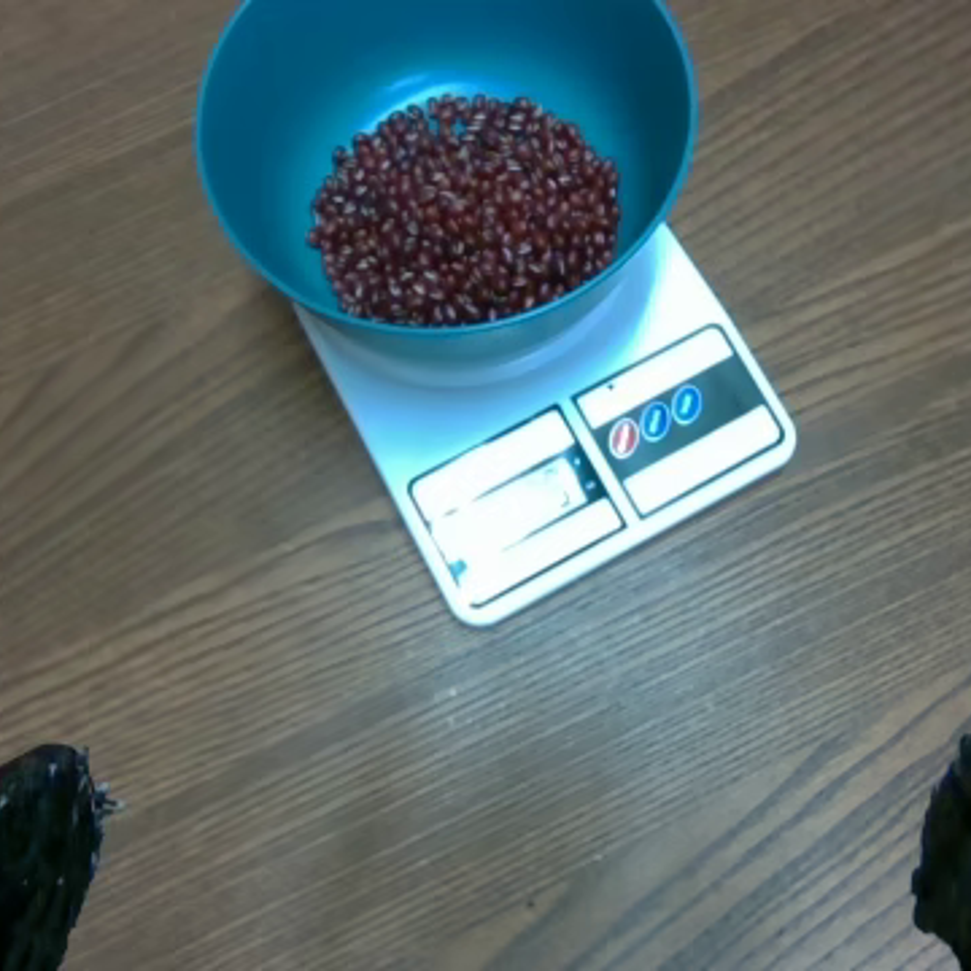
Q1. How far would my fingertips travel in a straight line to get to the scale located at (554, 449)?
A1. roughly 10.0 inches

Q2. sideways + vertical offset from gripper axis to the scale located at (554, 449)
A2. right 0.5 inches and down 2.6 inches

